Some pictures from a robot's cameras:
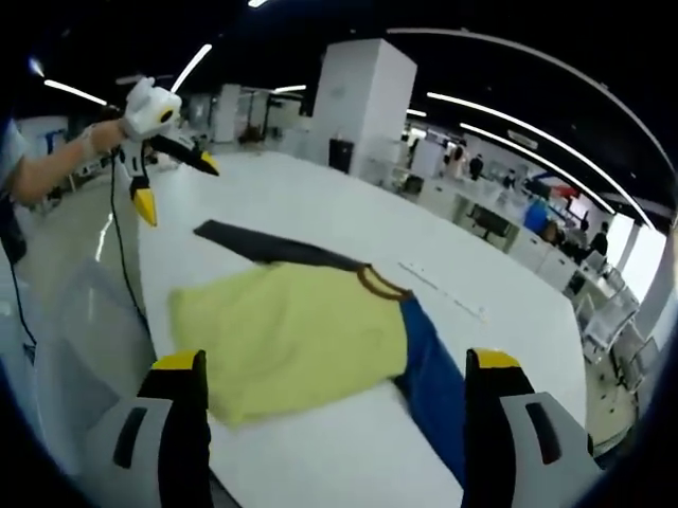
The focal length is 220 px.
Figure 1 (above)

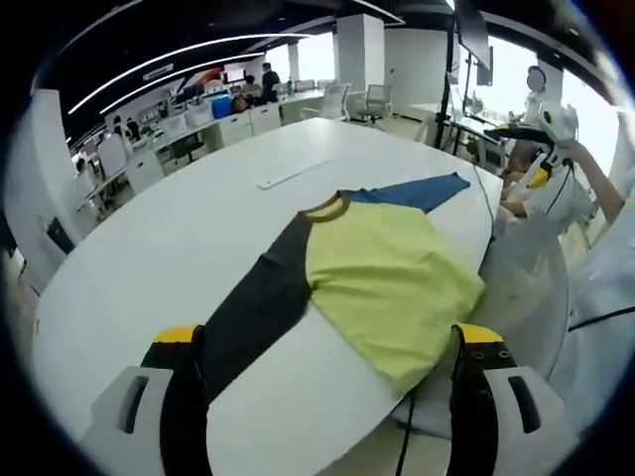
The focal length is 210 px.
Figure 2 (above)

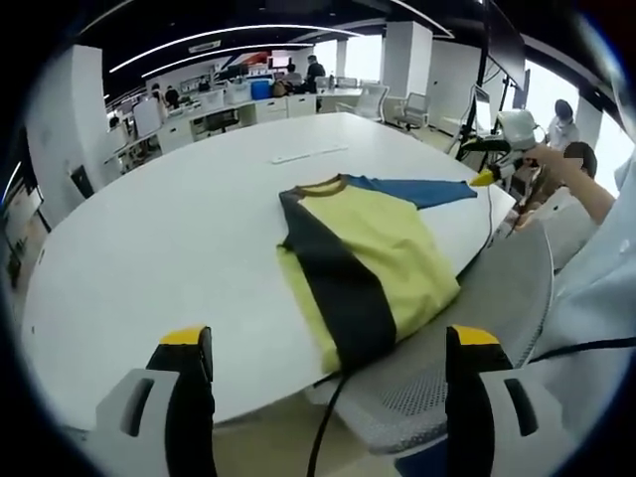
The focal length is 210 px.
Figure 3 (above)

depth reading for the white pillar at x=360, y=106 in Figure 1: 2.49 m
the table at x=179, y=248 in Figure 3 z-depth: 0.36 m
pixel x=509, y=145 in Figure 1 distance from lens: 5.22 m
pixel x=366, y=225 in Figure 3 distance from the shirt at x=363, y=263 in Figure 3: 0.10 m
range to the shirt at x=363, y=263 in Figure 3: 0.35 m
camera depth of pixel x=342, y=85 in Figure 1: 2.55 m
